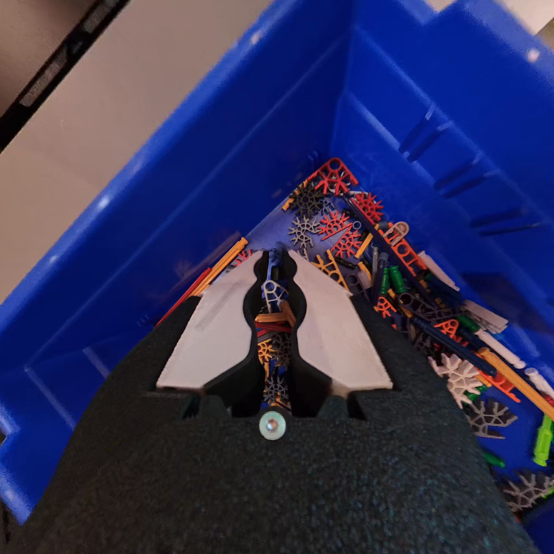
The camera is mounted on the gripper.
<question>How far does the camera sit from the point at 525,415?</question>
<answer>0.148 metres from the camera.</answer>
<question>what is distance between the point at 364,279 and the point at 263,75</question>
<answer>Straight line: 0.118 metres.</answer>
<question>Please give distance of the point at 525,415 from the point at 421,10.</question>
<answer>I'd say 0.218 metres.</answer>
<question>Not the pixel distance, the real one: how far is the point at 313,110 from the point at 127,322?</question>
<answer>0.157 metres</answer>
